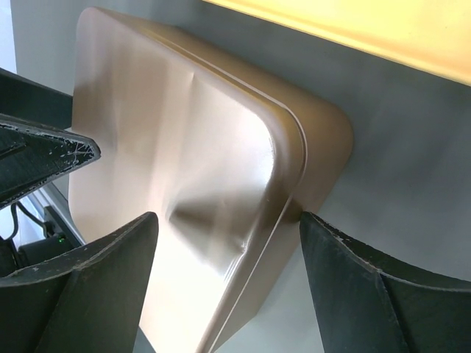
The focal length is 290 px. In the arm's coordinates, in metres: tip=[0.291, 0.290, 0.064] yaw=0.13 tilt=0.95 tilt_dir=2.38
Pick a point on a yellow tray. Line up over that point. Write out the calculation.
Yellow tray: pixel (422, 34)
Spot straight below the gripper: (228, 218)
Gap right in the picture ≈ 0.071 m
Gap up in the picture ≈ 0.086 m
Picture right, in the arm's axes = (cos(yaw), sin(yaw)) = (cos(0.13), sin(0.13)) = (0.992, 0.130)
Picture up, in the arm's axes = (-sin(yaw), cos(yaw)) = (-0.130, 0.992)
Move = gap right × picture right + gap up × picture up = 0.071 × (0.992, 0.130) + 0.086 × (-0.130, 0.992) = (0.059, 0.095) m
Target = tip + move = (0.291, 0.290) + (0.059, 0.095) = (0.350, 0.385) m
Length of the move = √(0.059² + 0.095²) = 0.112 m
Lined up to begin with (within 0.02 m)? 0.112 ≥ 0.02, so no
